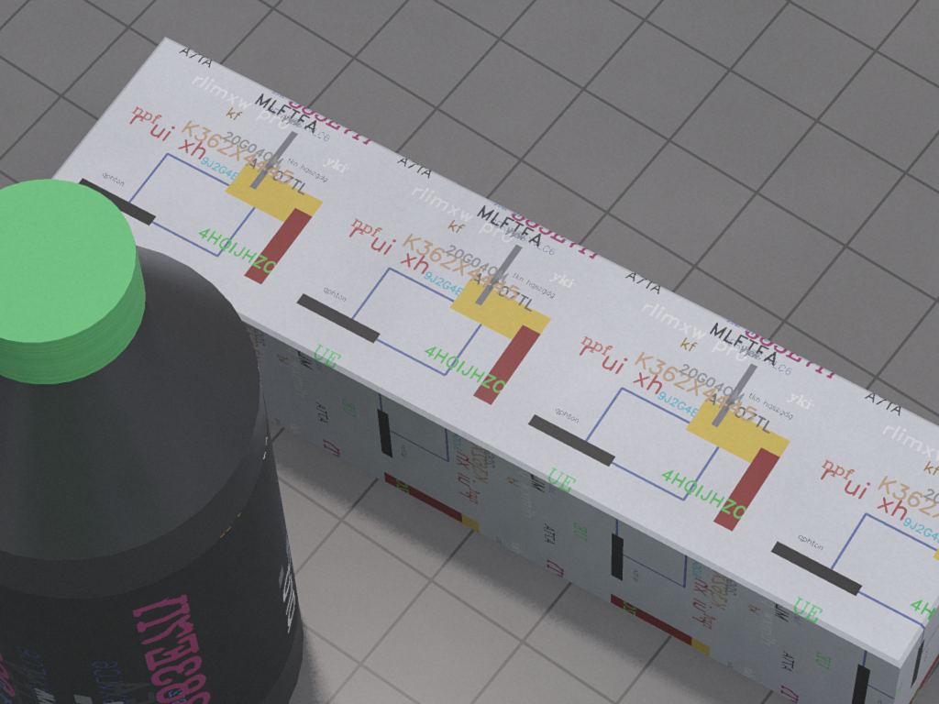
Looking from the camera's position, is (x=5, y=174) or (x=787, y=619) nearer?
(x=787, y=619)

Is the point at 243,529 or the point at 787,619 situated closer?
the point at 243,529

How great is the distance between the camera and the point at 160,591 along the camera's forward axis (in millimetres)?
555

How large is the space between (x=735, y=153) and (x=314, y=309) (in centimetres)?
11.0

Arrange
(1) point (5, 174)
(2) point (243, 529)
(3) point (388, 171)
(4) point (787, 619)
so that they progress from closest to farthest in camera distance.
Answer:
(2) point (243, 529), (4) point (787, 619), (3) point (388, 171), (1) point (5, 174)

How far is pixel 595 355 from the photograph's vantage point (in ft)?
2.049

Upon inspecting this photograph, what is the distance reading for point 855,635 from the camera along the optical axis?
59.4 cm

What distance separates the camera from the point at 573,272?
63.4 cm

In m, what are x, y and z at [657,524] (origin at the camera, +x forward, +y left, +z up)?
(0.606, -0.034, -0.032)

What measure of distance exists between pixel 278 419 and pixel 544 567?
0.062 meters

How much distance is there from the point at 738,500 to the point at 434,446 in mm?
60

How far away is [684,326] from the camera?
24.69 inches

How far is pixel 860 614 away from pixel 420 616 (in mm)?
92

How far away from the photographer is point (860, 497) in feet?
1.994

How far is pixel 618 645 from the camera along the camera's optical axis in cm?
63.6

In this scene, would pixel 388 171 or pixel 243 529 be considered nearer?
pixel 243 529

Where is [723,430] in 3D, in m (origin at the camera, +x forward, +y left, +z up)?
(0.616, -0.047, -0.015)

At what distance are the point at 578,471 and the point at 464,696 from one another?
0.052 meters

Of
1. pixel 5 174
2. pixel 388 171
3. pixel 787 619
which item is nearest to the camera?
pixel 787 619

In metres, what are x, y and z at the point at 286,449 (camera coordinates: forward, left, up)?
(0.660, 0.036, -0.019)

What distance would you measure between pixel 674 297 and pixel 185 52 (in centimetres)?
11.2

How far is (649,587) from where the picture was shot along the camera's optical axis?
24.56 inches

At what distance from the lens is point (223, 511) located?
551mm
